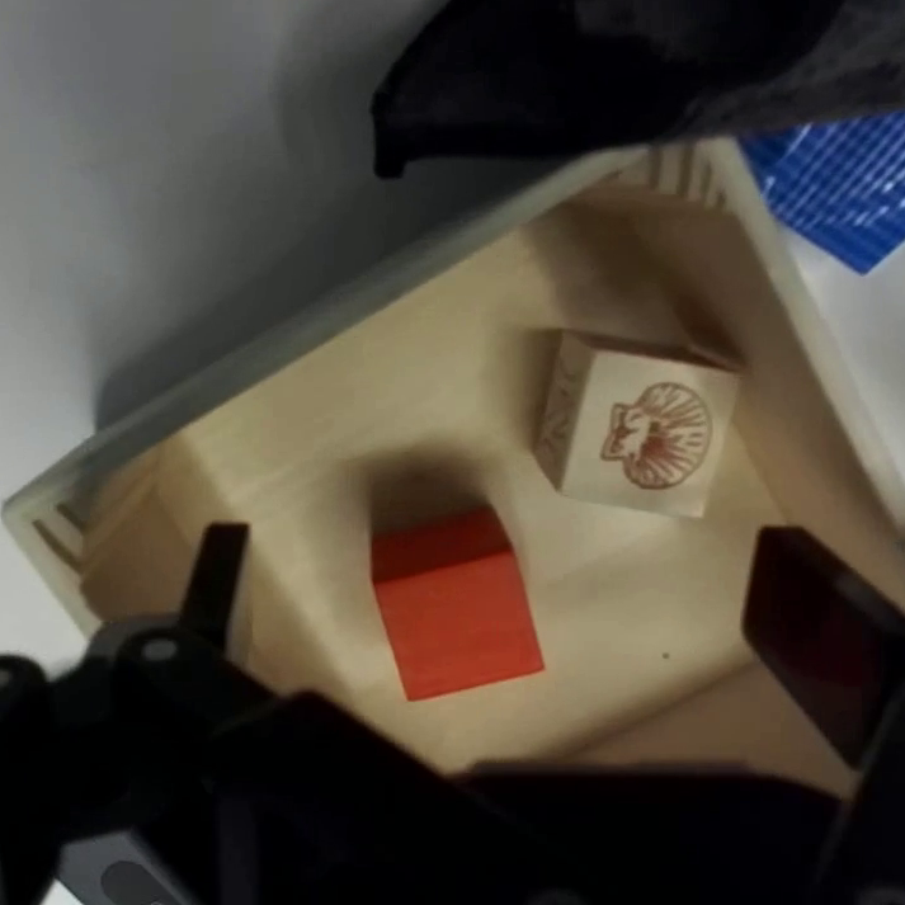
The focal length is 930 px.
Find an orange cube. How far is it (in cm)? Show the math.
Position in the image: (446, 573)
Edges: (431, 523), (475, 686)
Span in pixels = √((475 − 431)² + (686 − 523)²) = 169 px
Physical span ≈ 3.7 cm
Distance = focal length × physical span / span in pixels = 930 × 3.7 / 169 = 20.4 cm
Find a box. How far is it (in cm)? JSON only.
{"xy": [349, 430], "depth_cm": 21.3}
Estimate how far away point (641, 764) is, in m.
0.214
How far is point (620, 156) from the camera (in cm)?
14.3
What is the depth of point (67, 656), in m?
0.230
